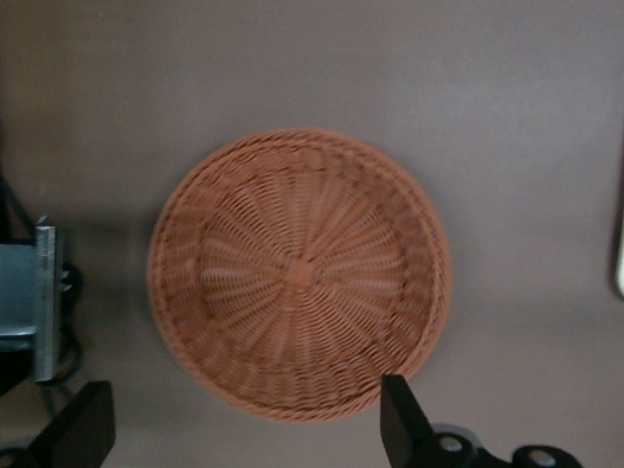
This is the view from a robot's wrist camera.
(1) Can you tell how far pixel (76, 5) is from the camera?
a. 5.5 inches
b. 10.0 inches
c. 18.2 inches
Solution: c
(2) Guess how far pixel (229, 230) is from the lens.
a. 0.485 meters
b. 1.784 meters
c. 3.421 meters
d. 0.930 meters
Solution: a
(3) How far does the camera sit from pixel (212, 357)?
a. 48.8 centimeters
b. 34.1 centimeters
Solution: a
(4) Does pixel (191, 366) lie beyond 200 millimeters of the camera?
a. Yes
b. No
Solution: a
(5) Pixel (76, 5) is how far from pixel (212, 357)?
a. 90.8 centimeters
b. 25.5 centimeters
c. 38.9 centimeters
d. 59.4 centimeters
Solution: c
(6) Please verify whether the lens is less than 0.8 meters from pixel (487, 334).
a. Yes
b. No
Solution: a
